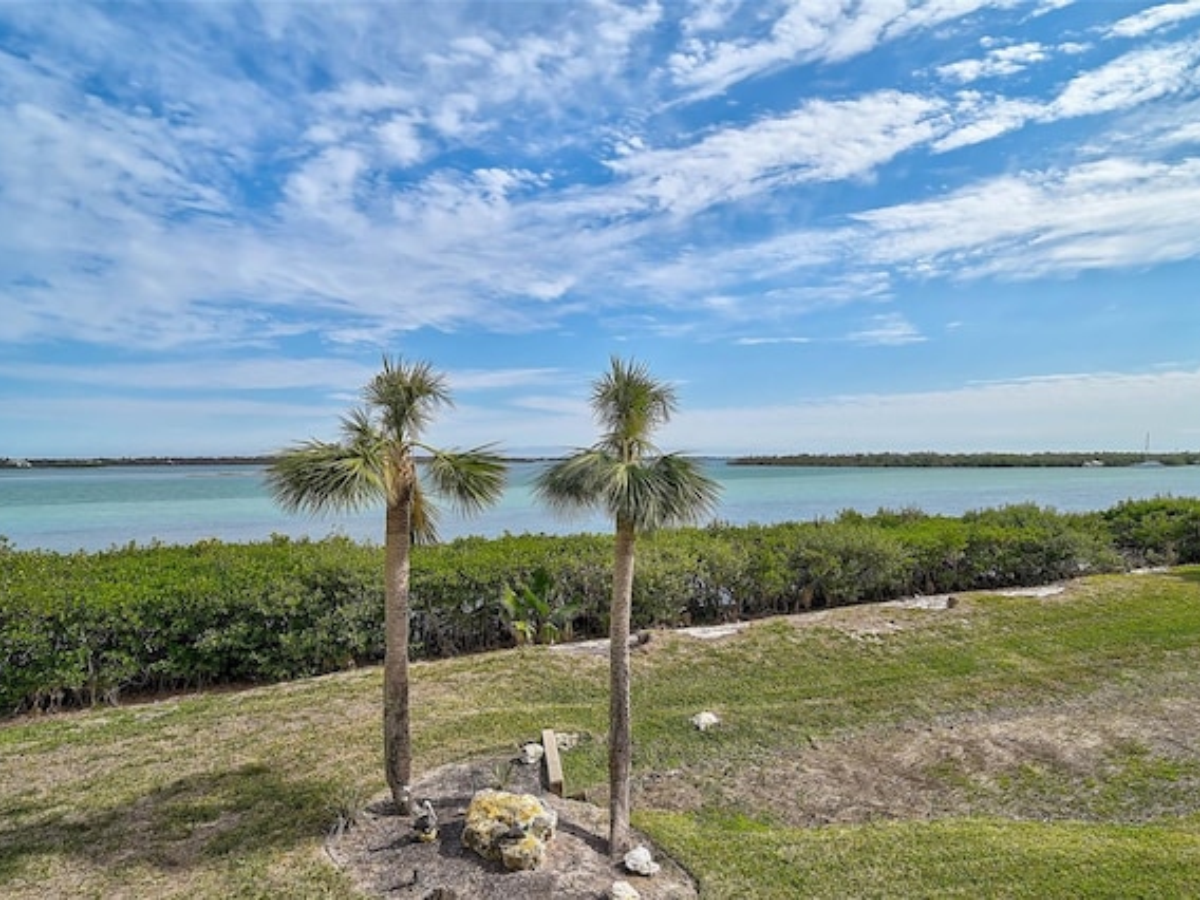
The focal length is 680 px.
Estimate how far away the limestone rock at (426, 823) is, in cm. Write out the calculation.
Endpoints: (427, 799), (424, 842)
True span ≈ 27.9 cm
Span in pixels = √((427 - 424)² + (842 - 799)²) = 43 px
Depth = focal length · true span / span in pixels = 680 · 27.9 / 43 = 441.2 cm
